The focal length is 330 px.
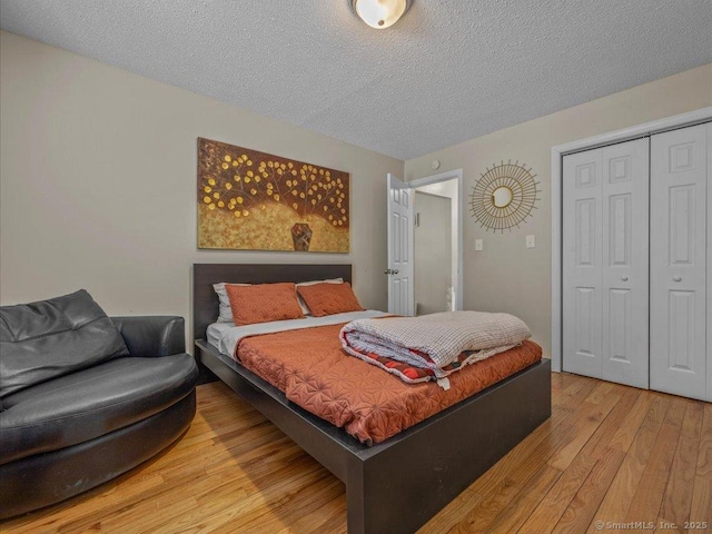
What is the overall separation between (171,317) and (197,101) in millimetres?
1767

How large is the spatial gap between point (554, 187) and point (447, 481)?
267cm

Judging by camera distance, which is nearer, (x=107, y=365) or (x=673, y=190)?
(x=107, y=365)

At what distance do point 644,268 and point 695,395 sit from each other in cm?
94

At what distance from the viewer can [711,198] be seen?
225 centimetres

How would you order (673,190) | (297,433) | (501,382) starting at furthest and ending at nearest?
(673,190), (501,382), (297,433)

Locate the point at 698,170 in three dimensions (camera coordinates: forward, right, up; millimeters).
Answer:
(2299, 2399, 675)

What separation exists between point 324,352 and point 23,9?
8.16ft

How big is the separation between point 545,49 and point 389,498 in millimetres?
2595

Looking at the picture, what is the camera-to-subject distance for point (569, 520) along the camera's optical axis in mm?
1221

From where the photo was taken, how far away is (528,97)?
8.75ft

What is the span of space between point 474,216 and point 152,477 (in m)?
3.36

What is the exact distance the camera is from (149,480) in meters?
1.46

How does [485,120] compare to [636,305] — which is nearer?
[636,305]

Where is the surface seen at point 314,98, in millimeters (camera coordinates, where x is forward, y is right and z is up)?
(2715, -346, 1396)

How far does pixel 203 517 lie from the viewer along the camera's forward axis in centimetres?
125

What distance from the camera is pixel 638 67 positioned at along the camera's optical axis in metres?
2.27

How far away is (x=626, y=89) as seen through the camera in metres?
2.56

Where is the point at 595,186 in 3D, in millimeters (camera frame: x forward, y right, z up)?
(2752, 2013, 677)

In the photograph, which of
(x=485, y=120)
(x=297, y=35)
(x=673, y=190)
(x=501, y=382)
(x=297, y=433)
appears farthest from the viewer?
(x=485, y=120)

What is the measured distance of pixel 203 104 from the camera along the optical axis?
2697 millimetres

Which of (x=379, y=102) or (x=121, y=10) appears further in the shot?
(x=379, y=102)

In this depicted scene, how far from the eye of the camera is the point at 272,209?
120 inches
